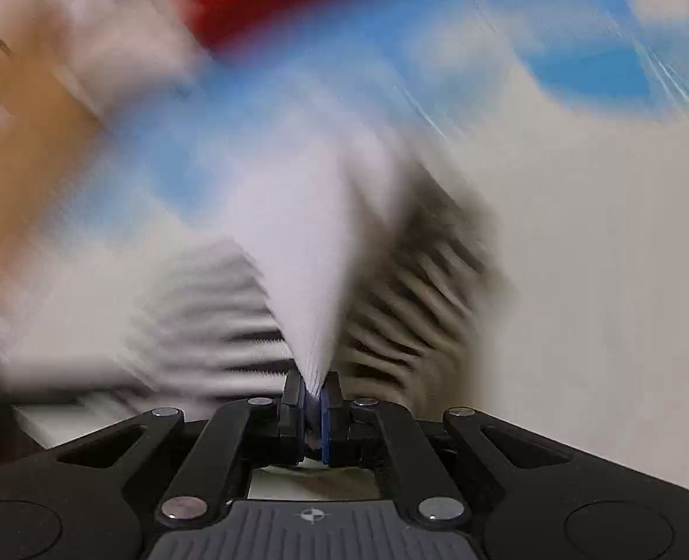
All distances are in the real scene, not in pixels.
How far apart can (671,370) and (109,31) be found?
1424mm

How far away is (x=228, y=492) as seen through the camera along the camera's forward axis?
62 millimetres

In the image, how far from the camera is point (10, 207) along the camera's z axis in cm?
108.6

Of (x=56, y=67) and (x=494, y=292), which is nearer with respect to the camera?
(x=494, y=292)

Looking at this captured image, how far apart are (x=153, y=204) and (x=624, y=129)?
726 mm

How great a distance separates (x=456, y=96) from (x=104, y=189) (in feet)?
3.261

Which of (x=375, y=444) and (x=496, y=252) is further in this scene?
(x=496, y=252)

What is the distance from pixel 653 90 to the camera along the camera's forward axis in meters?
0.280

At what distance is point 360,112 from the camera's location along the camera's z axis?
20.25 inches

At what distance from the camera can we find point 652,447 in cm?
16.6

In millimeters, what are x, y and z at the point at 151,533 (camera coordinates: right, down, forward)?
(-27, 36, 50)

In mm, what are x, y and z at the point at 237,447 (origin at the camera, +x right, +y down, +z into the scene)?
(-20, 31, 75)

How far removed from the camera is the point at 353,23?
0.727 meters

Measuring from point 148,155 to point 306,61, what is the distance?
1.605 feet

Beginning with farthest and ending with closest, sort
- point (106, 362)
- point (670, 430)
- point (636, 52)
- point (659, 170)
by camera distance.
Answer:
1. point (106, 362)
2. point (636, 52)
3. point (659, 170)
4. point (670, 430)

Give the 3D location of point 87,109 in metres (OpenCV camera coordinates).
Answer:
(-0.908, -0.613, 1.272)

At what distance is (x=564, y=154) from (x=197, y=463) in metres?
0.336

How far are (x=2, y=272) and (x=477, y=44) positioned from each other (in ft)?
4.624

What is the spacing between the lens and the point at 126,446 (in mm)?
75

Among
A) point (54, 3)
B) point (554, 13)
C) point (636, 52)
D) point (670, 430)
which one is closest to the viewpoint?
point (670, 430)

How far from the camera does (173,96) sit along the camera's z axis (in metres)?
1.102

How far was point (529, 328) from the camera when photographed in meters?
0.246

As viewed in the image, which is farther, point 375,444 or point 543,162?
point 543,162
